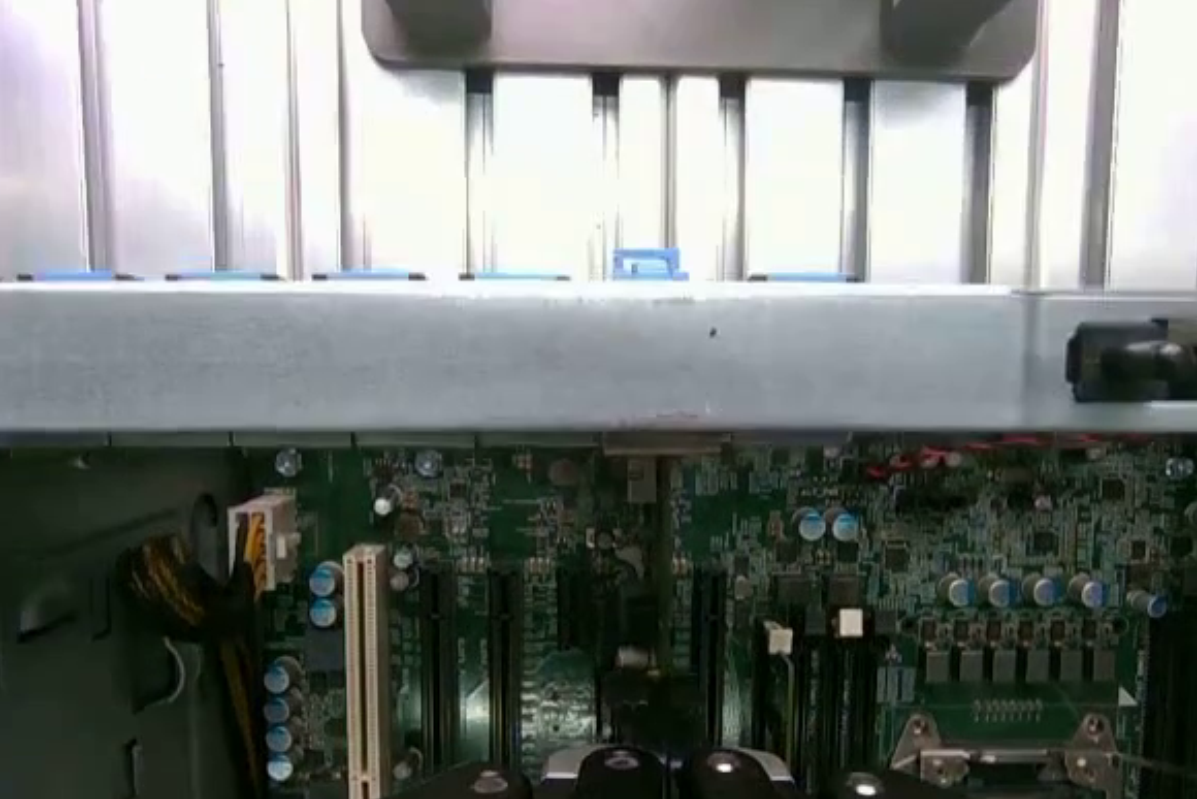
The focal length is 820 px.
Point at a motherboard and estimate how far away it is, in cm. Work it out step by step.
Position in the image: (933, 608)
Edges: (266, 622), (1149, 648)
Size in the image = √((1149 − 266)² + (648 − 622)²) = 883 px
Actual size ≈ 27.2 cm
Distance from the camera = focal length × actual size ÷ size in the image = 820 × 27.2 ÷ 883 = 25.3 cm
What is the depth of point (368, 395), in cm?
9.1
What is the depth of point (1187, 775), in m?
0.253
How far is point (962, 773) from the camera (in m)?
0.249
